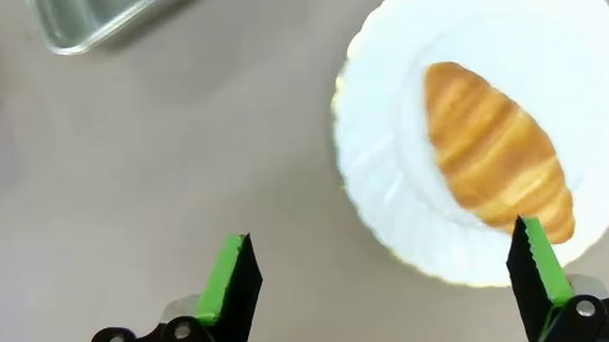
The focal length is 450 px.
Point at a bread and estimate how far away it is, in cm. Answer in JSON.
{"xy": [496, 150], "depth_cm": 25.5}
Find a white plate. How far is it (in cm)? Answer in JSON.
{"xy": [597, 61], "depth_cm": 27.9}
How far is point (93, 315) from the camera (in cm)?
31.8
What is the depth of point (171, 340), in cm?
8.9
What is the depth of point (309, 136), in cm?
29.9
